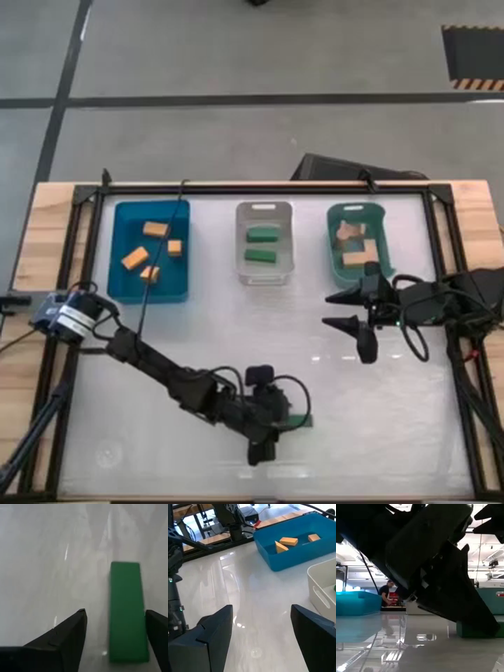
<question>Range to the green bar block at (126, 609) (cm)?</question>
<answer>10.7</answer>
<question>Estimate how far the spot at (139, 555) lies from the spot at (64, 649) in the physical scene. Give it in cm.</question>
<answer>12.8</answer>
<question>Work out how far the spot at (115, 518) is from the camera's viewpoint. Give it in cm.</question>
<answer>18.0</answer>
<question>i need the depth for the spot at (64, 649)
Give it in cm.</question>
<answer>6.2</answer>
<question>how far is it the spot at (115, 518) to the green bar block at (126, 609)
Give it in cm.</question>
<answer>12.4</answer>
